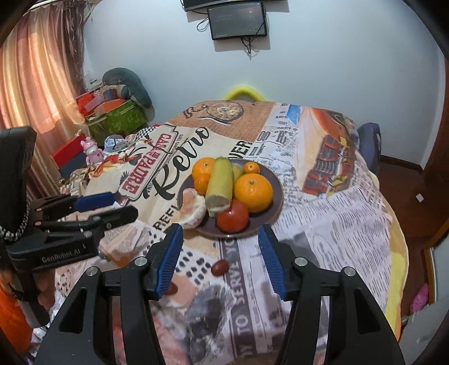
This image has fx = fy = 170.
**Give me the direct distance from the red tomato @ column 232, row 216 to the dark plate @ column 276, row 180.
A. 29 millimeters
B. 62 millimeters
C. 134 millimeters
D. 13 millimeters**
C

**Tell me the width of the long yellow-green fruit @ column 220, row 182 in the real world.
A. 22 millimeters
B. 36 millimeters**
B

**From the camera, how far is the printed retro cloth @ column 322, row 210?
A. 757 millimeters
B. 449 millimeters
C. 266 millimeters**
C

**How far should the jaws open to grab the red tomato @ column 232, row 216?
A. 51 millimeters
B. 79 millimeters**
A

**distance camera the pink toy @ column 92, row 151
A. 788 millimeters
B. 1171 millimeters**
A

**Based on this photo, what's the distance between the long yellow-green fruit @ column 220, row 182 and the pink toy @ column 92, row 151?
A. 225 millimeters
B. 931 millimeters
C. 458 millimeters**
B

